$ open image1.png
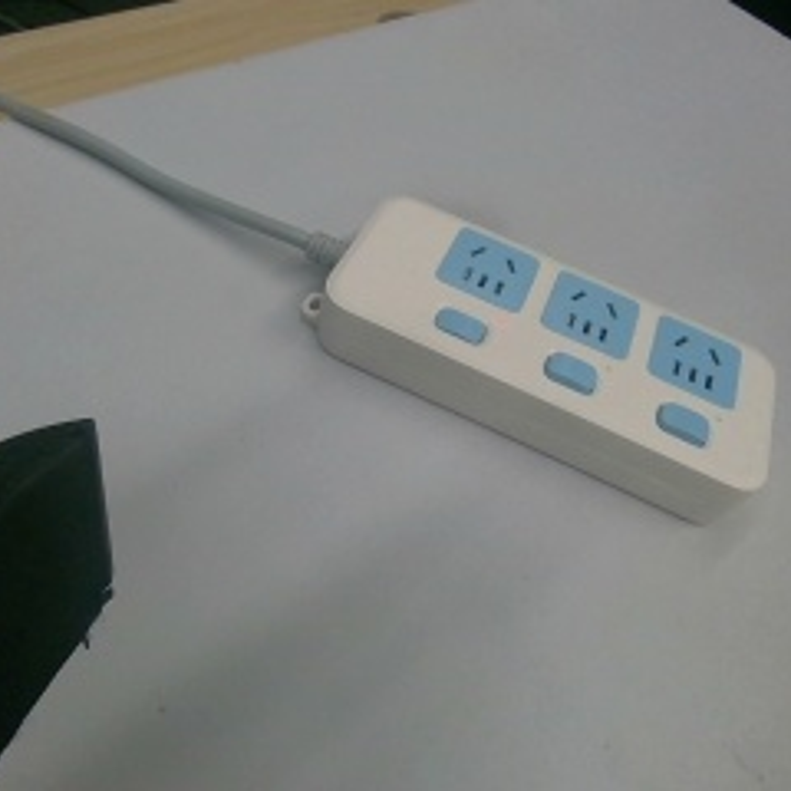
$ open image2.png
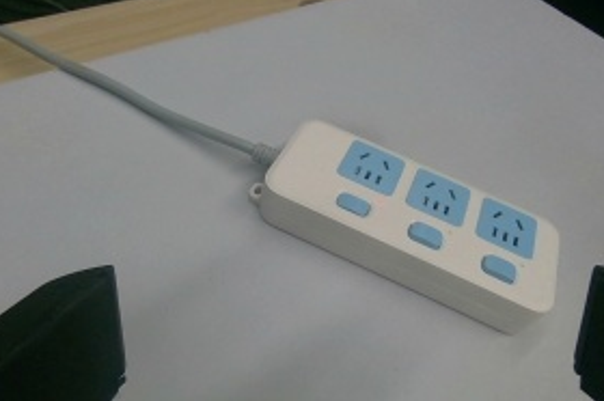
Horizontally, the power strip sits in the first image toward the right.
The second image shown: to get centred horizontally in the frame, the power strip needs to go left.
